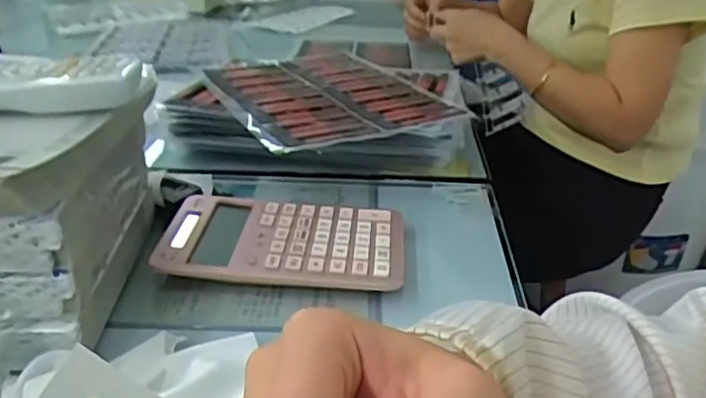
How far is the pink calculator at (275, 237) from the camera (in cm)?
49.8
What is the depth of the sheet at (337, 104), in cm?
68.8
